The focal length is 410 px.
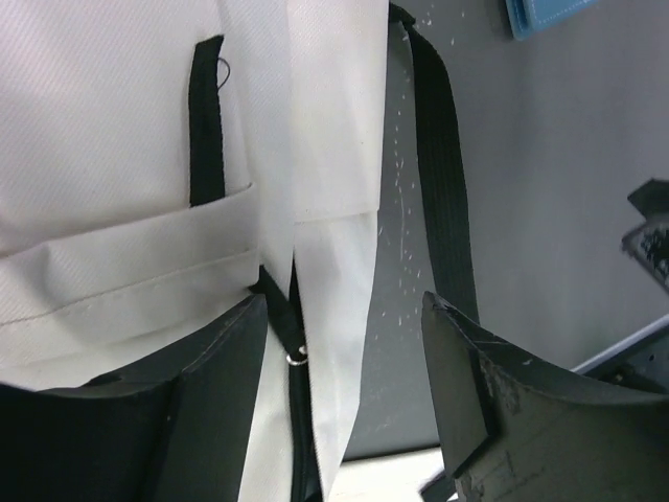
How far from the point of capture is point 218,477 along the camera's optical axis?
0.093 meters

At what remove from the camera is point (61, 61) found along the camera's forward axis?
0.339 ft

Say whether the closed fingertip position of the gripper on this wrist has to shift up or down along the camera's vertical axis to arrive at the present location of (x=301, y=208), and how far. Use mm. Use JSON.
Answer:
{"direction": "up", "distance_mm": 36}

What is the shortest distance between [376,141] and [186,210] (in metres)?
0.094

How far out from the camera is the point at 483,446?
0.080 m

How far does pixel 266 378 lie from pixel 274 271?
0.149 ft

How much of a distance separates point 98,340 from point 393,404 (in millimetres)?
206

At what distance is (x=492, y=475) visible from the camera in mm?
76

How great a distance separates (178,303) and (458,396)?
0.089m

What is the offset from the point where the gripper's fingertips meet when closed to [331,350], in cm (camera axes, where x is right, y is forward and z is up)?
(-0.5, 3.6, -2.6)

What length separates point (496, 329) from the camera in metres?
0.298

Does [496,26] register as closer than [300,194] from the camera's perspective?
No

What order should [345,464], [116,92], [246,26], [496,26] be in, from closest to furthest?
[116,92], [246,26], [496,26], [345,464]

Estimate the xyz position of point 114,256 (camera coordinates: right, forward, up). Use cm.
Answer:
(-6.3, 11.3, -0.1)

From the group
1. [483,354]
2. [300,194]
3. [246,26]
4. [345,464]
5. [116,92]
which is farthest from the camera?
[345,464]

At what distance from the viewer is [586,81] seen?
27.0 centimetres

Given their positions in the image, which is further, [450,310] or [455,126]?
[455,126]

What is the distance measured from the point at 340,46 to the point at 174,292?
11.1 cm

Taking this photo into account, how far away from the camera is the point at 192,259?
127 mm

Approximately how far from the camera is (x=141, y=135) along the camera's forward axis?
115 mm

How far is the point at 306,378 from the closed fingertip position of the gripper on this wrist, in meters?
0.047

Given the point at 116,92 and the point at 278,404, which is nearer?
the point at 116,92

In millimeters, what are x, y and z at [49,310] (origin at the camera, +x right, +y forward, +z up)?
(-78, 109, -16)

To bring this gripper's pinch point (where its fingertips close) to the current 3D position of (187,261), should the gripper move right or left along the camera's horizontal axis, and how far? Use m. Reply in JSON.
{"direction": "left", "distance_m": 0.048}

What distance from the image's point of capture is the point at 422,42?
0.722ft

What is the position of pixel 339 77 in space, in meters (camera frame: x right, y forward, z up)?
(0.000, 0.162, 0.069)

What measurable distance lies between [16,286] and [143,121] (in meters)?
0.054
